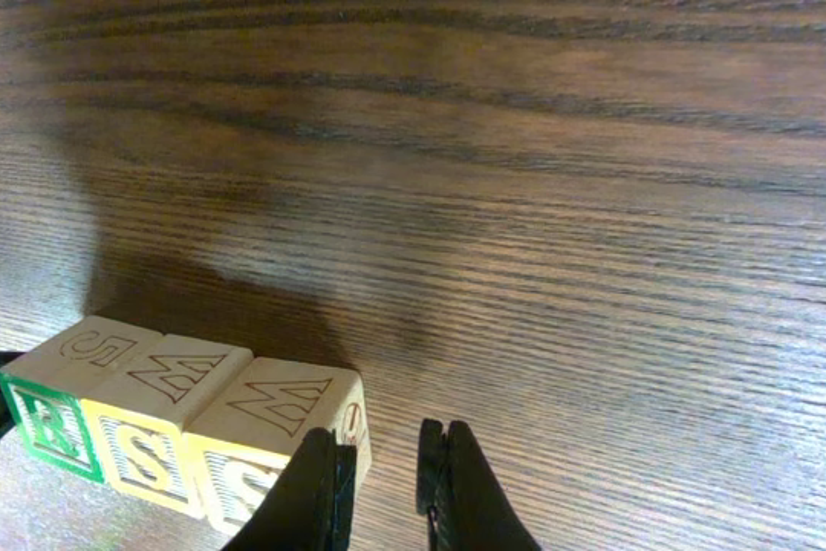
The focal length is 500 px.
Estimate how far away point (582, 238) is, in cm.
8.9
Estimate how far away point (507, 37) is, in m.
0.081
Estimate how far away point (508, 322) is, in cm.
10.1
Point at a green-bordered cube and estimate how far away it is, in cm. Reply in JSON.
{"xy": [51, 375], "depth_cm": 12.5}
